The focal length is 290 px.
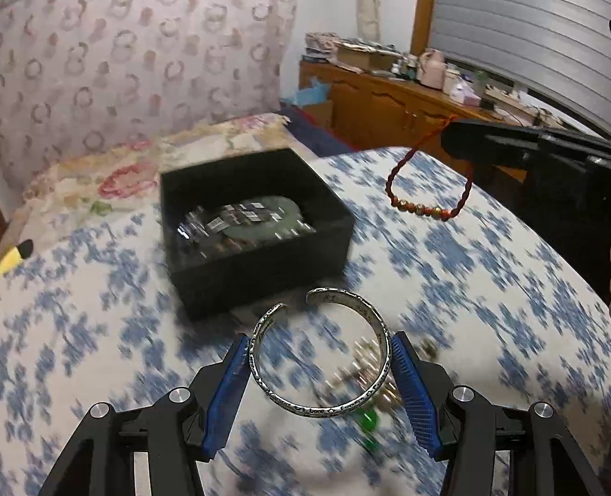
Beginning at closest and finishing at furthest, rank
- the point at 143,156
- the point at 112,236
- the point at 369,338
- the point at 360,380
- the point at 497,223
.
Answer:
the point at 360,380, the point at 369,338, the point at 112,236, the point at 497,223, the point at 143,156

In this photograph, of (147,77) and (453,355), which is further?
(147,77)

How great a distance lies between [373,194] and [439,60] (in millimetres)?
1559

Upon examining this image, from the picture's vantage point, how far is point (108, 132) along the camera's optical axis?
1.515 metres

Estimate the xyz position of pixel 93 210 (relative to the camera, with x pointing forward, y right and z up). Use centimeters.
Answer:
(76.6, -70.2, 13.5)

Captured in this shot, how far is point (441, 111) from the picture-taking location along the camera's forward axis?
1.192 metres

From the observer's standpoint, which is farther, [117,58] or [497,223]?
[117,58]

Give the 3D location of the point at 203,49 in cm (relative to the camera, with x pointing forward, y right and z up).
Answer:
(153.3, -70.2, 134.7)

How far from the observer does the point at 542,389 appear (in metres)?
0.153

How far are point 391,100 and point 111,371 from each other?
1674 mm

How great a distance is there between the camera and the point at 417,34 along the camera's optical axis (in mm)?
1454

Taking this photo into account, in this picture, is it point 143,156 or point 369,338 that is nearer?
point 369,338

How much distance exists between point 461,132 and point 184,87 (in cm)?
207.0

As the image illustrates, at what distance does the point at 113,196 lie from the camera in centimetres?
82.8

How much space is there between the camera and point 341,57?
63.45 inches

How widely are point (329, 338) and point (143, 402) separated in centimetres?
13.5

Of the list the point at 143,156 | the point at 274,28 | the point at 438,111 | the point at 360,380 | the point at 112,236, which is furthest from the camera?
the point at 274,28

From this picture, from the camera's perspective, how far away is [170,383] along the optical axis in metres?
0.158

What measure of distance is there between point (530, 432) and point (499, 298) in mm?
212

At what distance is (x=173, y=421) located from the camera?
2.44 inches

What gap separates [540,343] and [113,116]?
219.5cm

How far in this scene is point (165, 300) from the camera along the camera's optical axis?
0.675ft

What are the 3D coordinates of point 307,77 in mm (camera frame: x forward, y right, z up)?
(1959, 0, 1312)
